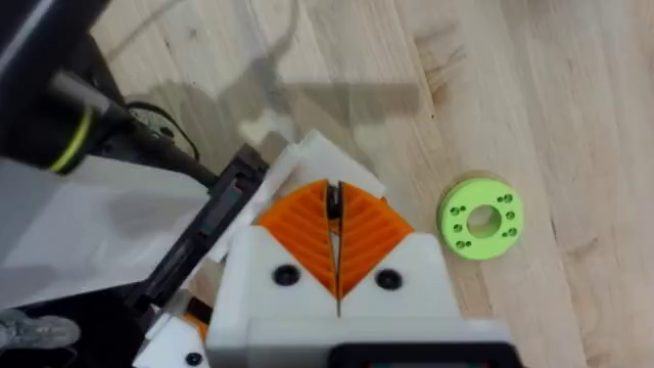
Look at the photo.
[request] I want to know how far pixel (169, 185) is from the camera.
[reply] around 16.4 cm
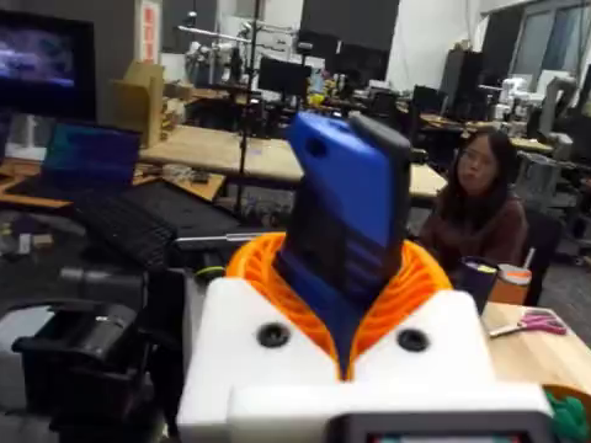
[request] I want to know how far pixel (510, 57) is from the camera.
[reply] around 571.7 cm
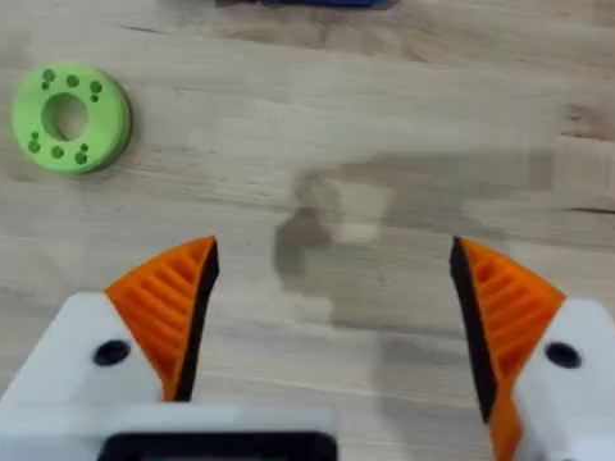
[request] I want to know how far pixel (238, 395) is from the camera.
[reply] around 41.3 cm
